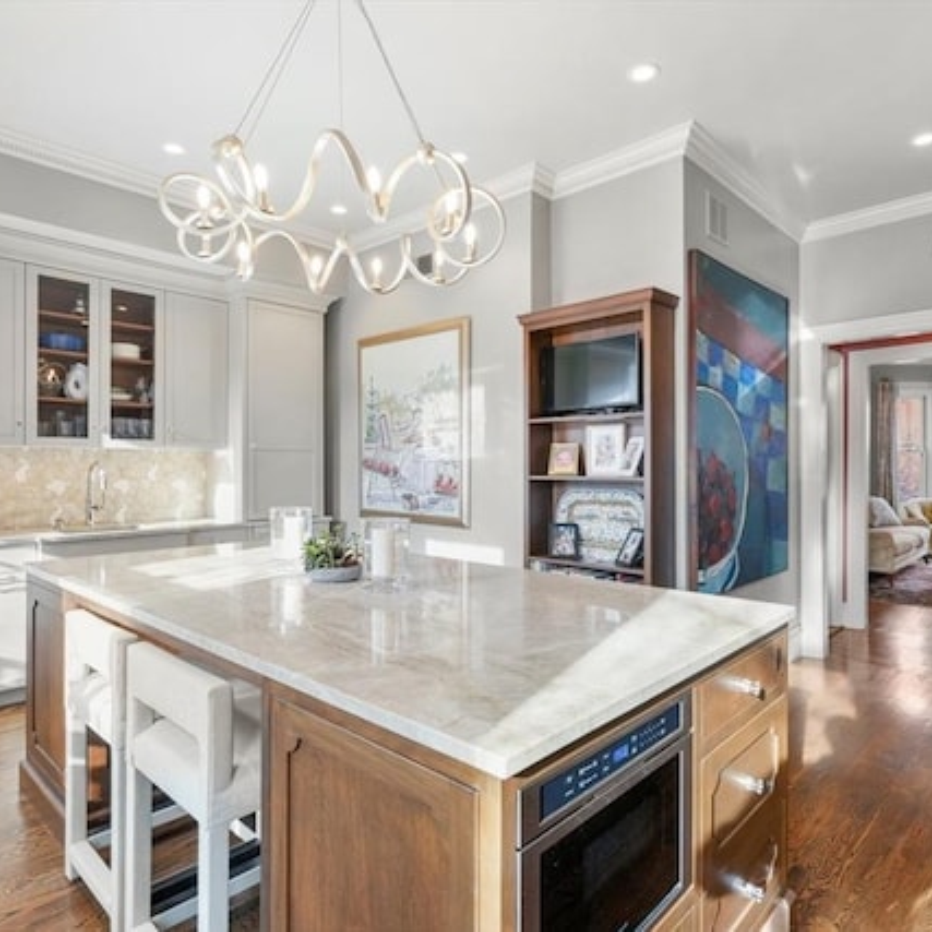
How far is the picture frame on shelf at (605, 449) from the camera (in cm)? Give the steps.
Endpoints: (605, 423), (605, 476)
Physical size ≈ 29.3 cm
Size in pixels = 476 - 423 = 53 px
Focal length ≈ 670 px
Distance from the camera = focal length * physical size / size in pixels = 670 * 29.3 / 53 = 370.4 cm
